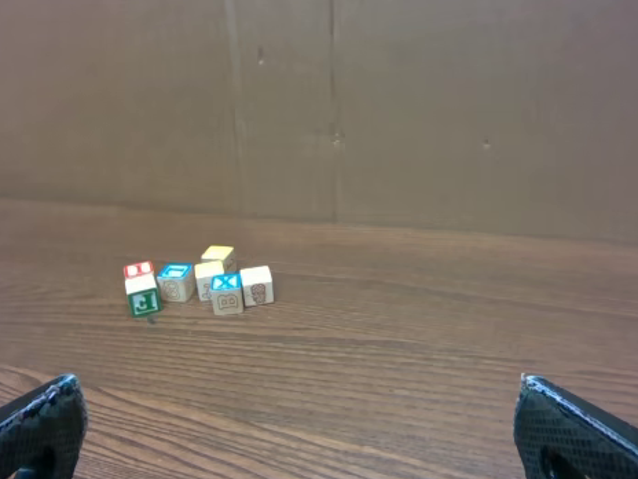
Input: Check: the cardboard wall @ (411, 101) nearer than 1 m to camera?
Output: Yep.
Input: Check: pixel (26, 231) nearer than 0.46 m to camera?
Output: Nope.
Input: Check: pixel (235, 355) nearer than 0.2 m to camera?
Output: Nope.
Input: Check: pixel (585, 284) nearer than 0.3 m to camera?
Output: Nope.
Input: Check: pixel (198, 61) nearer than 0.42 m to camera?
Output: Nope.
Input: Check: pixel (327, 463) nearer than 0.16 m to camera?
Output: Nope.
